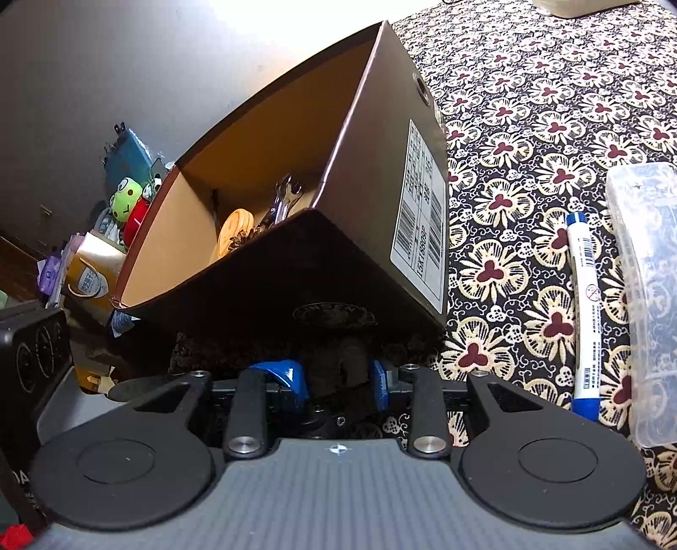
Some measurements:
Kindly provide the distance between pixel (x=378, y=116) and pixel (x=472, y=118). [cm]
15.1 centimetres
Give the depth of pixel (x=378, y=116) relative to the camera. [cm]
13.1 centimetres
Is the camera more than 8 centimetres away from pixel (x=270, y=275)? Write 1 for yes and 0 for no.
1
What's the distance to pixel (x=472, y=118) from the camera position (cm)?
23.0 centimetres
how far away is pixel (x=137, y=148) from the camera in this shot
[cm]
71.4 centimetres
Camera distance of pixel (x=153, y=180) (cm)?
68.0 centimetres
